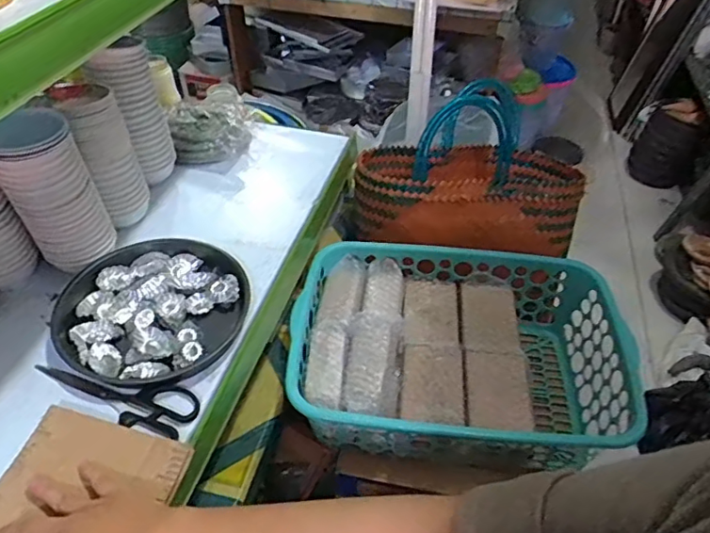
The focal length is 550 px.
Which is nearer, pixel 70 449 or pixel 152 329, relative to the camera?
pixel 70 449

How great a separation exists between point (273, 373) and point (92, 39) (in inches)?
18.54

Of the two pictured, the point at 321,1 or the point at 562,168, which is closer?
the point at 562,168

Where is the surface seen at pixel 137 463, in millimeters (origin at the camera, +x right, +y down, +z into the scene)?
(-204, 185, 512)

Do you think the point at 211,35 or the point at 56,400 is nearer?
the point at 56,400

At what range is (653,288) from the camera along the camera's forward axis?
83.33 inches

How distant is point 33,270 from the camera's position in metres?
0.69

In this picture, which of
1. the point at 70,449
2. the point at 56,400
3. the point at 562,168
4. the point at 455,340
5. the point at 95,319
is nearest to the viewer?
the point at 70,449

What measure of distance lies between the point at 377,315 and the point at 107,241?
0.38m

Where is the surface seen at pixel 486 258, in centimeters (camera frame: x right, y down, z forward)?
(20.9, -1.3, 86.8)

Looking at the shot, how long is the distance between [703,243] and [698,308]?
0.26m

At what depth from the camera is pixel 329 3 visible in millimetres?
2272

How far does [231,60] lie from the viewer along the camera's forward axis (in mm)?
2530

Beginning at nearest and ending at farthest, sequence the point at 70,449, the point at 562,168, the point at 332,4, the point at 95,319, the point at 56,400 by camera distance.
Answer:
the point at 70,449 < the point at 56,400 < the point at 95,319 < the point at 562,168 < the point at 332,4

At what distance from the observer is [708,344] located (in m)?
1.91

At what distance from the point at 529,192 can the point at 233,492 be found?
0.64 m

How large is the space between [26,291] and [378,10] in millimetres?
1937

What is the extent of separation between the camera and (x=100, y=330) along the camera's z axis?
25.05 inches

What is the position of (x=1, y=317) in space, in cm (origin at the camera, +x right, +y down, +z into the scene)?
(-43.0, 6.2, 66.4)

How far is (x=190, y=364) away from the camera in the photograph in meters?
0.60

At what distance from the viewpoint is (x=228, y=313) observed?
661mm

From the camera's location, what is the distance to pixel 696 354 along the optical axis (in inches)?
74.66

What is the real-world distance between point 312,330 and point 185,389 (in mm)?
231
